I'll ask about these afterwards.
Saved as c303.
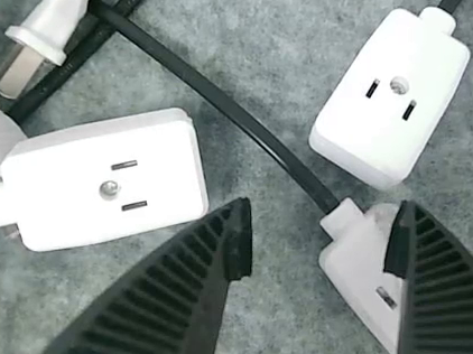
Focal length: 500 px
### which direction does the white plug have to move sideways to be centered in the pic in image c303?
left

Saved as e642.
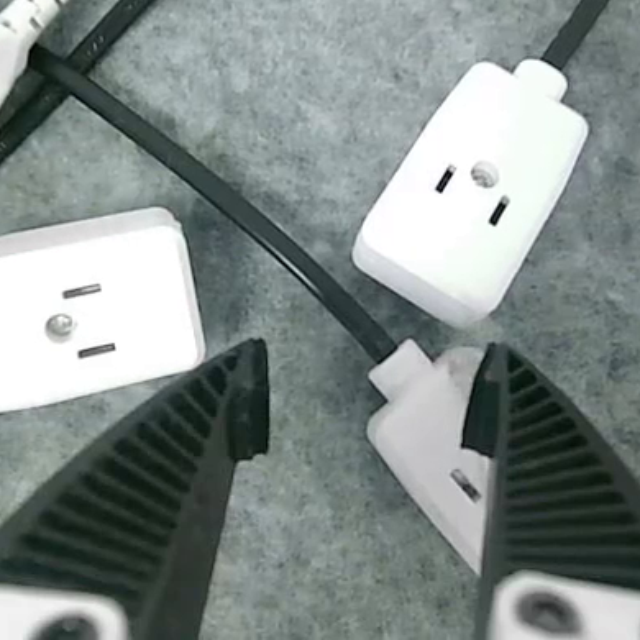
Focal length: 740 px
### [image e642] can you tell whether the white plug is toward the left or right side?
right

